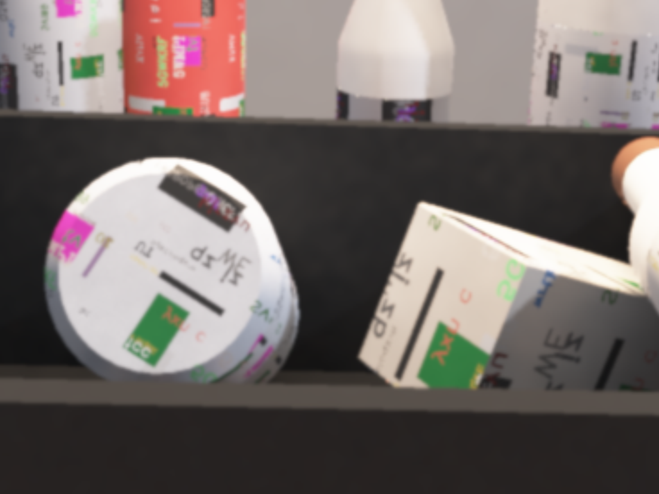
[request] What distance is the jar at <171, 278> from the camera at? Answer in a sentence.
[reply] The range from the camera to the jar at <171, 278> is 41.5 cm.
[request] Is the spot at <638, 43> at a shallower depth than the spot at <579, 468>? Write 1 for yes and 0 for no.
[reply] 0
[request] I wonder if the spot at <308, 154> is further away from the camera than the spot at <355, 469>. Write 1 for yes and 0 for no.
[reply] 1
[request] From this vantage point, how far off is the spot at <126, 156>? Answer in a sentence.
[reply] Relative to the camera, the spot at <126, 156> sits at a depth of 54.7 cm.
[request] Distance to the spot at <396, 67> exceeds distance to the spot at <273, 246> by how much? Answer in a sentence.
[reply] The depth gap between the spot at <273, 246> and the farther spot at <396, 67> is 20.5 cm.
